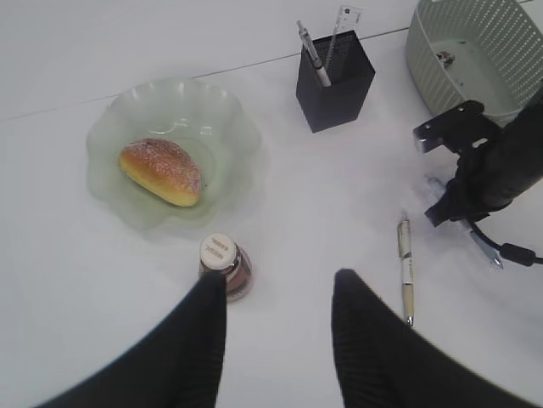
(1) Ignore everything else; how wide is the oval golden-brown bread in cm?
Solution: 6.6 cm.
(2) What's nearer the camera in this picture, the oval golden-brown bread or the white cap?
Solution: The white cap.
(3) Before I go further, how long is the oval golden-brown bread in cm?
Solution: 10.7 cm.
